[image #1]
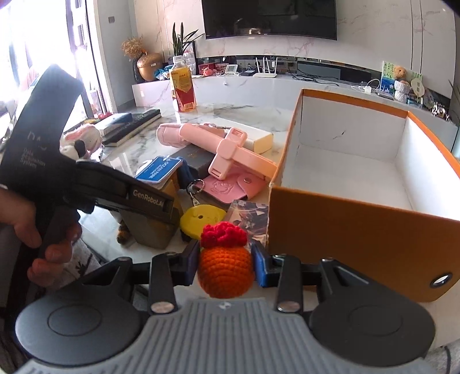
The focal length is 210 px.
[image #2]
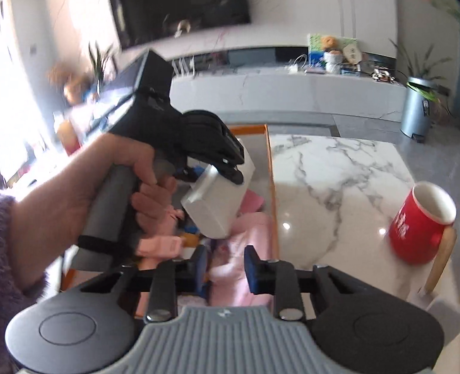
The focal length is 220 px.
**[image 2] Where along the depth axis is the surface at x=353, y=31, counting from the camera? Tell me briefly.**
About 119.6 centimetres.

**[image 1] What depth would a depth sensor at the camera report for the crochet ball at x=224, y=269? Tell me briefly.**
About 10.8 centimetres.

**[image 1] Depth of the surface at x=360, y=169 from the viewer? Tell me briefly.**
31.9 centimetres, roughly.

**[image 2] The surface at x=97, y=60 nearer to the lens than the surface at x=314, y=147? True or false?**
false

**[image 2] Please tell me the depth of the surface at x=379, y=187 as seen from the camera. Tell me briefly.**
34.7 centimetres.

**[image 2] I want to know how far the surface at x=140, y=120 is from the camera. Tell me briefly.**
16.6 centimetres, roughly.

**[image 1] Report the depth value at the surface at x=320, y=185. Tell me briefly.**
Roughly 29.6 centimetres from the viewpoint.

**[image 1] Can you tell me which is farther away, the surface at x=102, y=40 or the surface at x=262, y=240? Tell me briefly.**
The surface at x=102, y=40 is further.

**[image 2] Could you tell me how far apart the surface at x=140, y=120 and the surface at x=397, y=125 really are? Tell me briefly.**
Around 178.4 centimetres, point to point.

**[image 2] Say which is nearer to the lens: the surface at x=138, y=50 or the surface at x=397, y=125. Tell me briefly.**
The surface at x=397, y=125 sits closer.

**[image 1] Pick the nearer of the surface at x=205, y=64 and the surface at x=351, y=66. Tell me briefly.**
It's the surface at x=351, y=66.

